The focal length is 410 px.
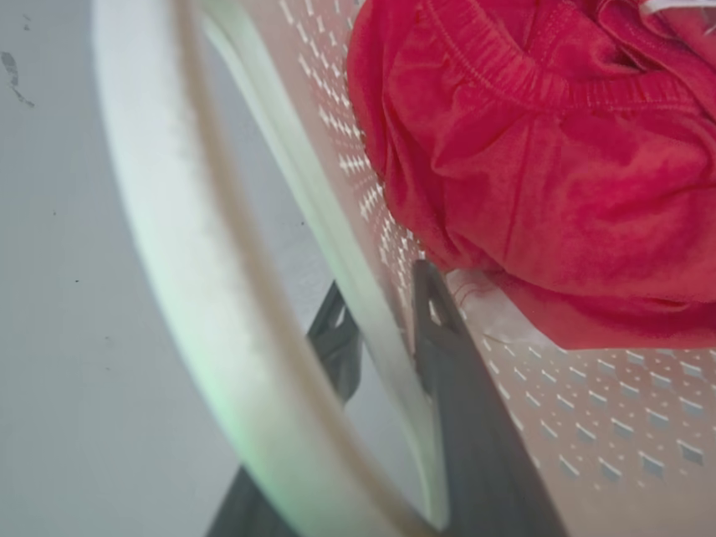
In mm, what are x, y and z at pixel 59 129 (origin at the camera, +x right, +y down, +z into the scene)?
(-197, -92, 280)

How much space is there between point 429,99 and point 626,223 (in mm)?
81

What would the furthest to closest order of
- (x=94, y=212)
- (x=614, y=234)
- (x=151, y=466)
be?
1. (x=151, y=466)
2. (x=94, y=212)
3. (x=614, y=234)

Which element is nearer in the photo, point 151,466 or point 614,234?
point 614,234

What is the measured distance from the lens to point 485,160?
139 millimetres

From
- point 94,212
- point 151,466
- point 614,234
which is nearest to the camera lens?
point 614,234

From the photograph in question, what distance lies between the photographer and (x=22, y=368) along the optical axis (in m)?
0.339

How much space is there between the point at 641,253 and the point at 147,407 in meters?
0.351

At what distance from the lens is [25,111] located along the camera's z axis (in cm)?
27.9

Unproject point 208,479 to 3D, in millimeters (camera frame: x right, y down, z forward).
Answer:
(-121, 172, 351)

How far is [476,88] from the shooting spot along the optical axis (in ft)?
0.464

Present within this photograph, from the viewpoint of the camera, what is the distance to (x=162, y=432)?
1.125ft

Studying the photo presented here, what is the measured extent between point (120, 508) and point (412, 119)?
1.335ft

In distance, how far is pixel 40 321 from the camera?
12.79 inches

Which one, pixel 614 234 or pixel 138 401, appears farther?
pixel 138 401

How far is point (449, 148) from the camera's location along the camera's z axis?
0.145 meters

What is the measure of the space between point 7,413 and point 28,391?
0.106ft

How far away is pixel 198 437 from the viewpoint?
0.341 metres

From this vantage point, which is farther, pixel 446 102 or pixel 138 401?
pixel 138 401

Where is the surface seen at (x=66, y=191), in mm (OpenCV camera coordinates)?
(-199, -53, 293)

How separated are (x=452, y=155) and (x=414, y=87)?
2.9 centimetres

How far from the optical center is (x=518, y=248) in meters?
0.139

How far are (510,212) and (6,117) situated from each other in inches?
13.06
